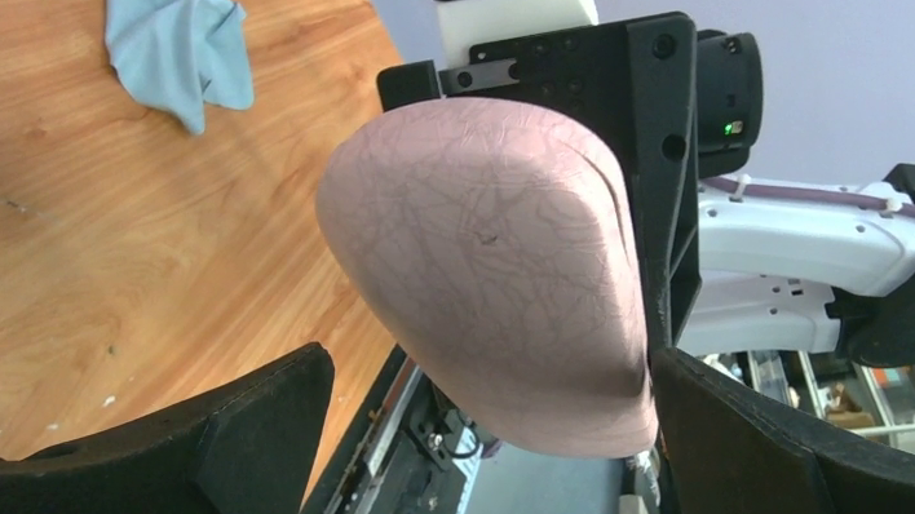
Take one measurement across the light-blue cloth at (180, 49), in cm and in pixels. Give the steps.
Actual size ≈ 9.2 cm
Endpoints: (107, 49), (246, 49)
Size in the image = 246 - 107 = 139 px
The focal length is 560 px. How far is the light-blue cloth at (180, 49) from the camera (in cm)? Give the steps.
Distance = focal length * actual size / size in the image = 560 * 9.2 / 139 = 37.1 cm
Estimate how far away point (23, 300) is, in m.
0.258
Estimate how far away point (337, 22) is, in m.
0.542
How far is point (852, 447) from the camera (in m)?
0.080
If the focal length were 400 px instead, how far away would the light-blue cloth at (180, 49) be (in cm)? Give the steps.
Distance = focal length * actual size / size in the image = 400 * 9.2 / 139 = 26.5 cm
